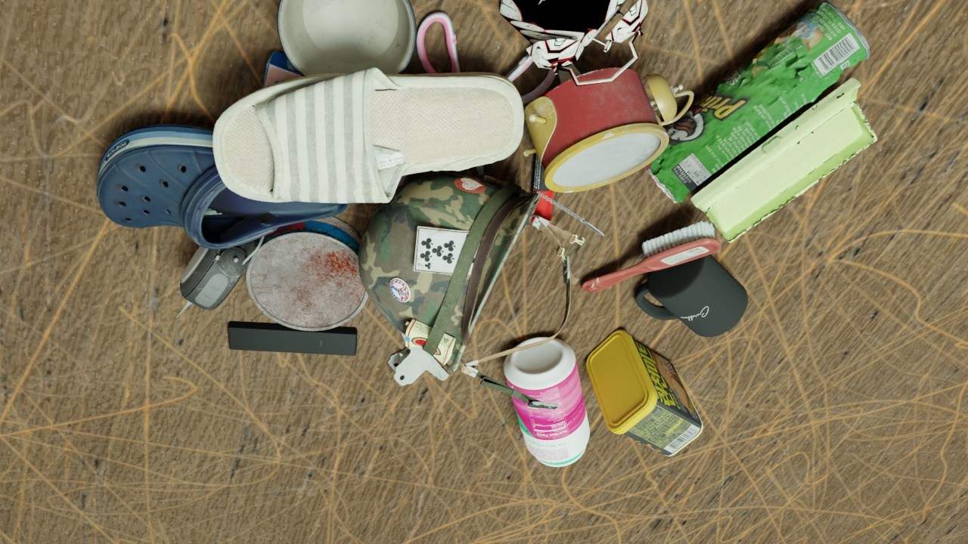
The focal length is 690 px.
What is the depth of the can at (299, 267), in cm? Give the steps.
Edges: (245, 277), (361, 277)
True span across the line of sight ≈ 12.7 cm
Span in the image = 361 - 245 = 116 px
Distance from the camera = focal length × true span / span in the image = 690 × 12.7 / 116 = 75.5 cm
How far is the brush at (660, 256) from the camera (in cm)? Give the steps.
Edges: (581, 287), (718, 240)
True span across the line of sight ≈ 16.4 cm
Span in the image = √((718 - 581)² + (287 - 240)²) = 145 px
Distance from the camera = focal length × true span / span in the image = 690 × 16.4 / 145 = 78.0 cm
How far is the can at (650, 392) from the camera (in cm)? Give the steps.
Edges: (609, 334), (672, 456)
True span across the line of sight ≈ 16.9 cm
Span in the image = √((672 - 609)² + (456 - 334)²) = 137 px
Distance from the camera = focal length × true span / span in the image = 690 × 16.9 / 137 = 85.1 cm
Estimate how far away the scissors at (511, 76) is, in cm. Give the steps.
Edges: (416, 33), (540, 95)
True span across the line of sight ≈ 13.5 cm
Span in the image = √((540 - 416)² + (95 - 33)²) = 139 px
Distance from the camera = focal length × true span / span in the image = 690 × 13.5 / 139 = 67.0 cm
